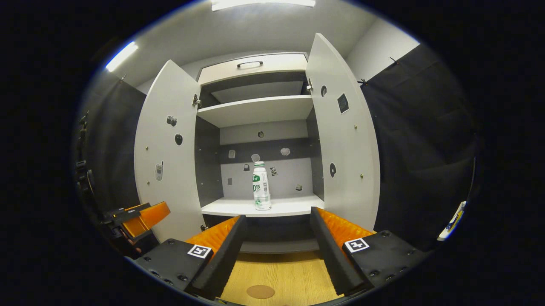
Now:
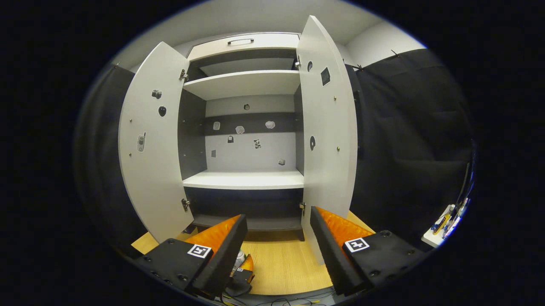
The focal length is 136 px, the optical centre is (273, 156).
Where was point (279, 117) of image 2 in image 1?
[293, 143]
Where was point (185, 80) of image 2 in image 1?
[198, 107]
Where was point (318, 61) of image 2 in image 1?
[332, 86]
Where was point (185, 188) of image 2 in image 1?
[203, 216]
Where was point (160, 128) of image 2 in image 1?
[177, 157]
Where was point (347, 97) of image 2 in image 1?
[367, 124]
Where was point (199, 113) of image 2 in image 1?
[213, 141]
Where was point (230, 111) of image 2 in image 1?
[245, 139]
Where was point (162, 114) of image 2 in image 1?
[178, 142]
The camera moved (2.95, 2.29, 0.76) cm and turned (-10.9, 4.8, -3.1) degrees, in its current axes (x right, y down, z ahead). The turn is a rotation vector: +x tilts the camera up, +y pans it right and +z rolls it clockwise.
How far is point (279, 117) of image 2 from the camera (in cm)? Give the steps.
Match in image 1: (293, 143)
Lens distortion: too large to triangulate
Estimated depth ≈ 77.9 cm
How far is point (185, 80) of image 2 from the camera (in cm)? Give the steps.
Match in image 1: (198, 107)
Lens distortion: too large to triangulate
Estimated depth ≈ 42.5 cm
